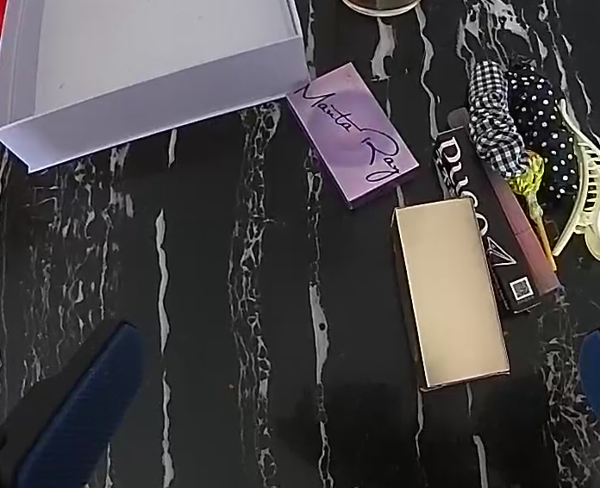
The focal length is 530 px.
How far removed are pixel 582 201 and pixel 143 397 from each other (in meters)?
0.296

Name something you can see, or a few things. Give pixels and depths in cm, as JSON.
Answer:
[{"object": "black marble table", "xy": [271, 275], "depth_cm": 32.4}, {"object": "flat purple case", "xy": [353, 138], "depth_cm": 32.6}, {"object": "black carton", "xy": [488, 215], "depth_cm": 29.2}, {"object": "gold rectangular case", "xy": [449, 293], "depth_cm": 27.0}, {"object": "open lilac box", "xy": [150, 18], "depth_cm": 39.1}]

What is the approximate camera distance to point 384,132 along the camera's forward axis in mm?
325

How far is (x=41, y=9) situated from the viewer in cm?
40.6

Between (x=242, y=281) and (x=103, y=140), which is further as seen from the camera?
(x=103, y=140)

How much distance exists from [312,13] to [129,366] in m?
0.341

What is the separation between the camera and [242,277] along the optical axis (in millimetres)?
325

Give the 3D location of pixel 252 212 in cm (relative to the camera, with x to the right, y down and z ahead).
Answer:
(-3.1, -2.0, 33.6)

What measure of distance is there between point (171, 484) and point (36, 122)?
242mm

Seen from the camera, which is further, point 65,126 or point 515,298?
point 65,126

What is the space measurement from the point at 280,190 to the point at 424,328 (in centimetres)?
13.1

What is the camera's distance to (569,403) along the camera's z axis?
279 mm

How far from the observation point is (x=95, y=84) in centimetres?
37.7

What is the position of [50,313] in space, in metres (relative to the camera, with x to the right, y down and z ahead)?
(-0.170, 0.051, 0.331)

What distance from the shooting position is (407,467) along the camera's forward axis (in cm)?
28.1

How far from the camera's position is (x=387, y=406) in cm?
29.4

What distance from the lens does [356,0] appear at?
1.172 ft

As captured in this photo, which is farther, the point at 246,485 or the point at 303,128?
the point at 303,128
